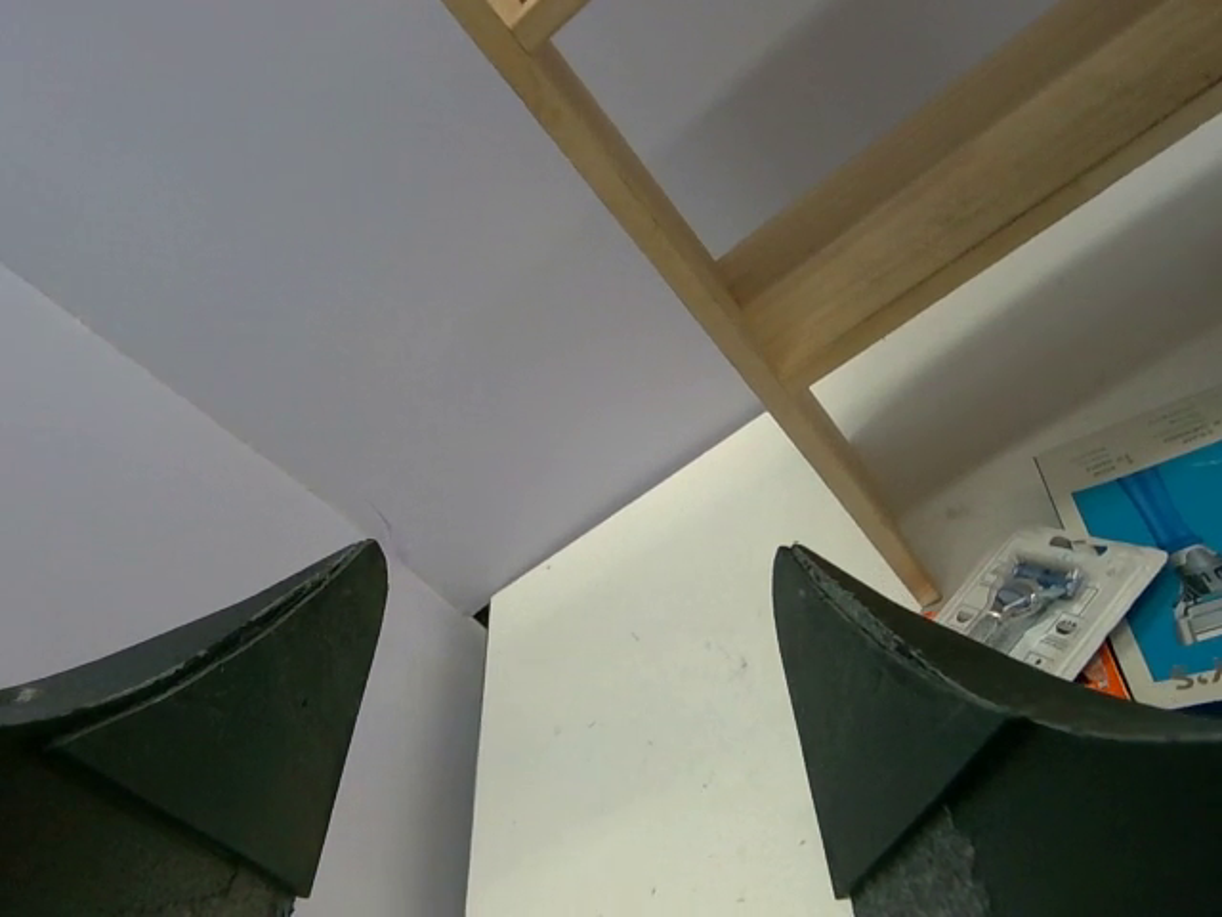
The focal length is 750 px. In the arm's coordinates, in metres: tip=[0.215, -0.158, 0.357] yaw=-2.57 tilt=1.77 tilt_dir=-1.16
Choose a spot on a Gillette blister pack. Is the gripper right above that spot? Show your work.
Gillette blister pack: pixel (1138, 482)
Where the gripper would land: below the picture
Offset right in the picture ≈ 0.150 m
Offset up in the picture ≈ 0.234 m
Picture right, in the arm's axes = (cos(yaw), sin(yaw)) = (cos(-2.57), sin(-2.57)) = (-0.841, -0.541)
Picture up, in the arm's axes = (-sin(yaw), cos(yaw)) = (0.541, -0.841)
Move = offset right * picture right + offset up * picture up = 0.150 * (-0.841, -0.541) + 0.234 * (0.541, -0.841) = (0.000, -0.278) m
New position = tip + move = (0.215, -0.158) + (0.000, -0.278) = (0.215, -0.436) m
Distance to move = sqrt(0.000^2 + (-0.278)^2) = 0.278 m
Lined up (within 0.02 m)? 0.278 >= 0.02, so no
